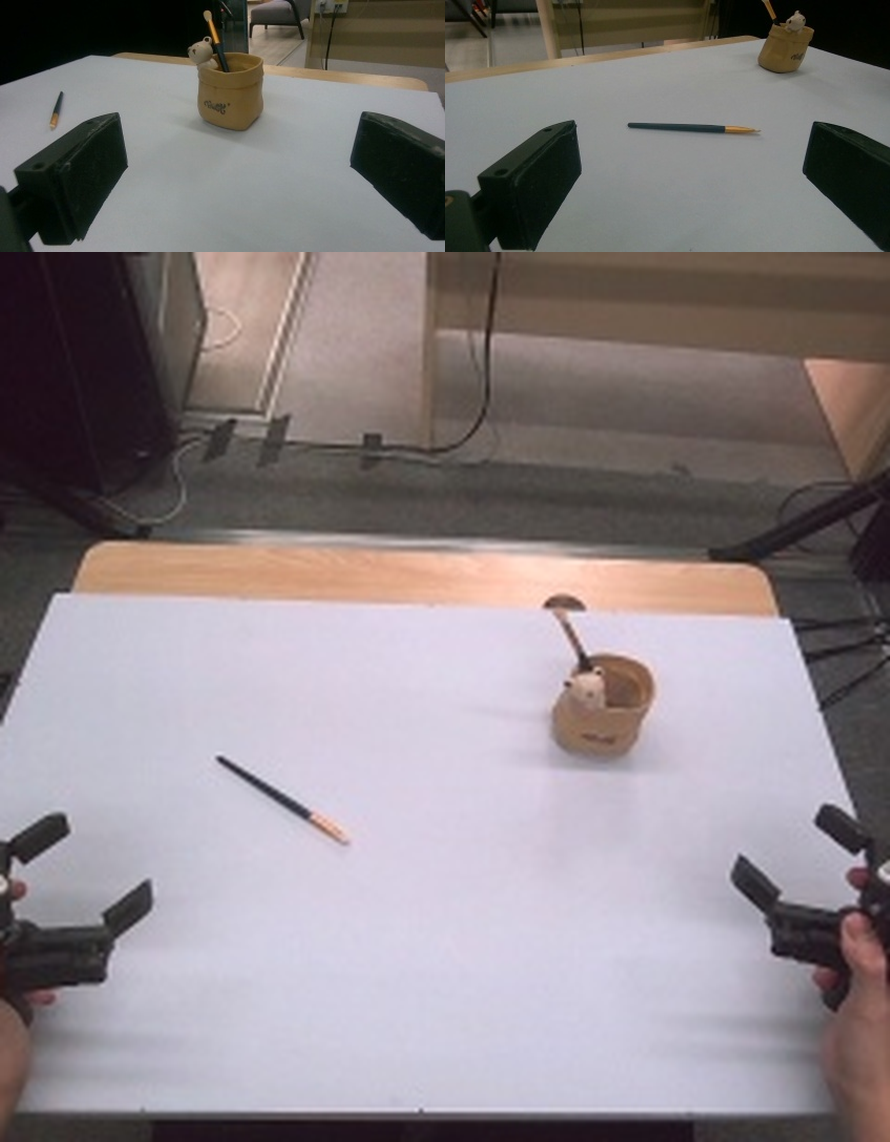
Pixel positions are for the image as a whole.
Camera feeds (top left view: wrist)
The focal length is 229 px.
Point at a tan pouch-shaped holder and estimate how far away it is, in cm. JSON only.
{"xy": [230, 90], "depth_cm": 25.5}
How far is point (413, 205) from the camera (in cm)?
6.8
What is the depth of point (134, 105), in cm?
37.4
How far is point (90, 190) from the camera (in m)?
0.068
